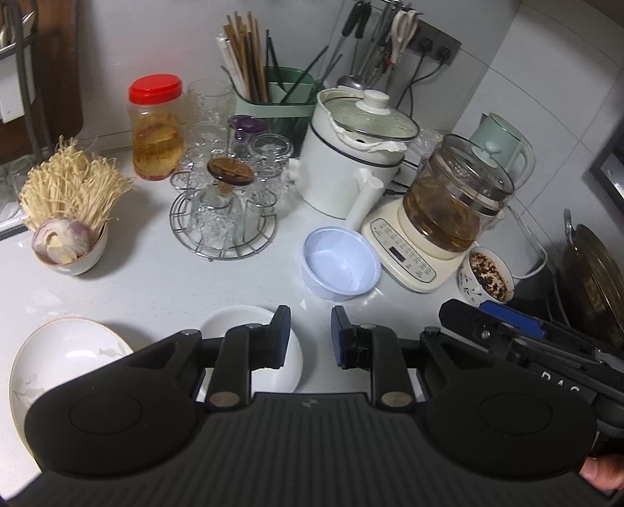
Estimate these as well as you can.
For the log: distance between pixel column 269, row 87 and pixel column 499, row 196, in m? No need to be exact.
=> About 0.43 m apart.
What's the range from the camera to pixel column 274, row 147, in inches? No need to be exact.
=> It's 15 in away.
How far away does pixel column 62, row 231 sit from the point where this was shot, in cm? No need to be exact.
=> About 24 cm.
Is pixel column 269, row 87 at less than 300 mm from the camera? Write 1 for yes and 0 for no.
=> 0
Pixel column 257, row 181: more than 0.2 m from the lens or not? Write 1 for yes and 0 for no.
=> 1
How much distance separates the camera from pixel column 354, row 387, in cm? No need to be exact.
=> Roughly 34 cm.
